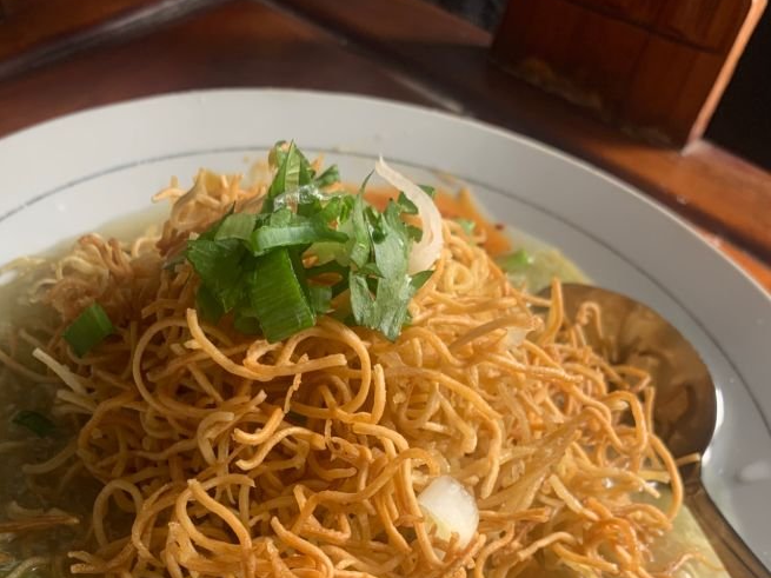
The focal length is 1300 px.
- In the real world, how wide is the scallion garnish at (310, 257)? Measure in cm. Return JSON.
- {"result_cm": 5.1}
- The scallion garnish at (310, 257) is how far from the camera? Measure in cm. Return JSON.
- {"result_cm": 29.8}
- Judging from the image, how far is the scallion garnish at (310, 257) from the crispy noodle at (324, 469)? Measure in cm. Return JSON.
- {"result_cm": 4.9}
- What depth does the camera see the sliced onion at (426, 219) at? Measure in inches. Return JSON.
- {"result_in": 12.2}
